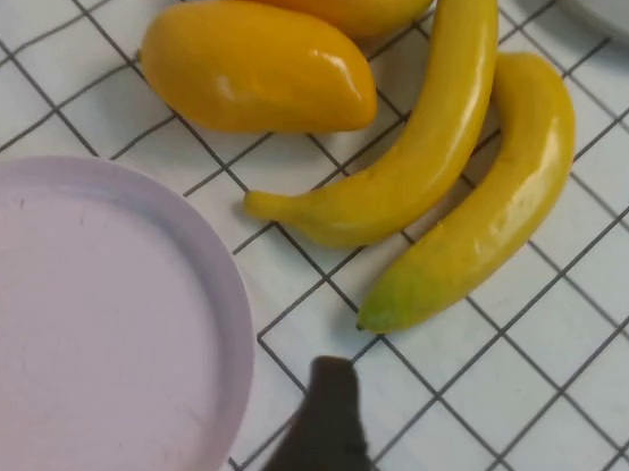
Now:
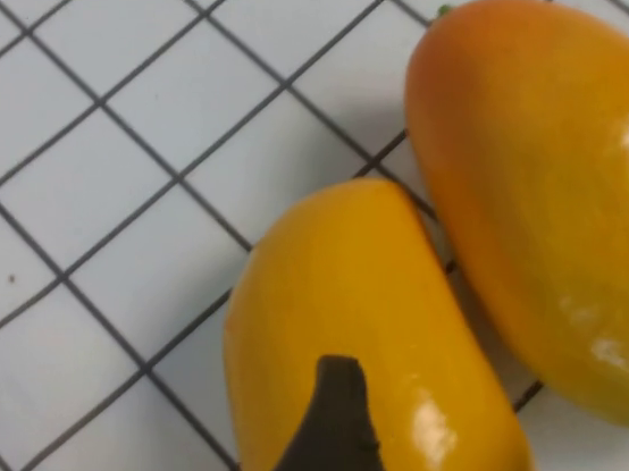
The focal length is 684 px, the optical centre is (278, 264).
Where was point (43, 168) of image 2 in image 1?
out of view
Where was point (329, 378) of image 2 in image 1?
on the gripper
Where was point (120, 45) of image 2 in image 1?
out of view
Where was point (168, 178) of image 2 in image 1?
out of view
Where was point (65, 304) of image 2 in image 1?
out of view
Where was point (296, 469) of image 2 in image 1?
on the gripper
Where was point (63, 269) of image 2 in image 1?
out of view
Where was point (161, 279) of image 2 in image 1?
out of view
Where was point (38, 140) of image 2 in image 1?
out of view
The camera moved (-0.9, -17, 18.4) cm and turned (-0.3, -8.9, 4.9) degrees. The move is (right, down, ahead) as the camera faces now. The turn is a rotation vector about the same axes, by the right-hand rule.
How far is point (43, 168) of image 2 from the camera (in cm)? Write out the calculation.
In image 1: out of view, so can't triangulate
Depth by eye ≈ 23.6 cm
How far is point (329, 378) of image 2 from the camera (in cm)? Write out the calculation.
In image 1: it moves with the camera, so can't triangulate
Depth by eye ≈ 10.3 cm
